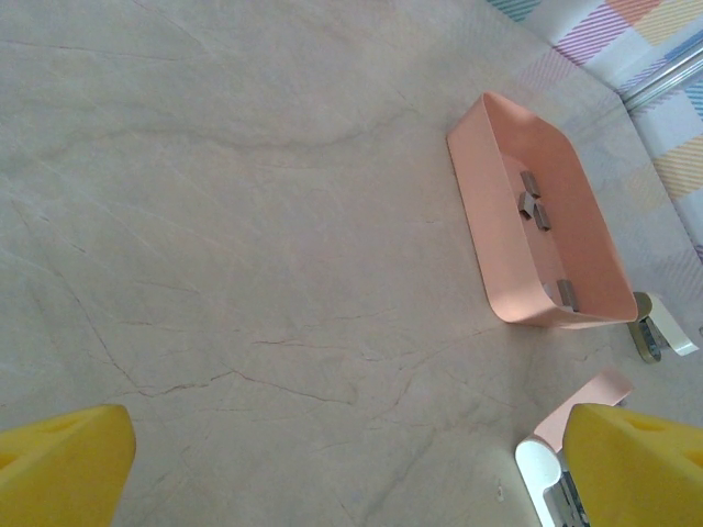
<question>Is the spot at pixel (341, 163) nearer to the camera than the spot at pixel (621, 271), or the other way round?
A) the spot at pixel (621, 271)
B) the spot at pixel (341, 163)</question>
<answer>B</answer>
<question>What's the camera depth reading for the spot at pixel (24, 30)?
A) 7.3 inches
B) 4.9 inches</question>
<answer>A</answer>
<question>Tell me how far into the scene the spot at pixel (302, 435) sits, measured from the camera.
A) 25.8 inches
B) 7.2 inches
C) 48.8 inches
D) 13.6 inches</question>
<answer>B</answer>
<question>Where along the depth axis is the spot at pixel (547, 60), counting from the camera?
A) 23.9 inches
B) 50.1 inches</question>
<answer>A</answer>
<question>please estimate depth for the spot at pixel (439, 89)
A) 52.1 inches
B) 15.0 inches
C) 27.9 inches</question>
<answer>B</answer>
<question>What distance separates the spot at pixel (366, 69) from the camera?
A) 119.3 inches
B) 56.7 inches
C) 27.0 inches
D) 12.8 inches</question>
<answer>D</answer>
